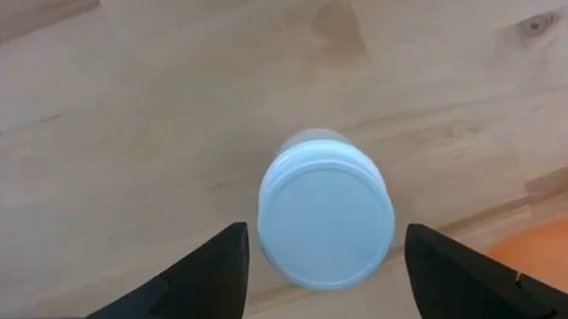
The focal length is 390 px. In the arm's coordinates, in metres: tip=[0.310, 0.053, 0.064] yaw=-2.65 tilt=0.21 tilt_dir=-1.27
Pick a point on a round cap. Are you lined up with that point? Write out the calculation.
Round cap: pixel (326, 215)
Where the gripper would land: (329, 240)
Error right in the image ≈ -0.002 m
Error up in the image ≈ 0.010 m
Image right, in the arm's axes = (cos(yaw), sin(yaw)) = (cos(-2.65), sin(-2.65)) = (-0.882, -0.472)
Image up, in the arm's axes = (-sin(yaw), cos(yaw)) = (0.472, -0.882)
Move = error right × image right + error up × image up = -0.002 × (-0.882, -0.472) + 0.010 × (0.472, -0.882) = (0.006, -0.008) m
New position = tip + move = (0.310, 0.053) + (0.006, -0.008) = (0.316, 0.045) m
Length of the move = √(0.006² + (-0.008)²) = 0.010 m
Lined up (within 0.02 m)? 0.010 < 0.02, so yes
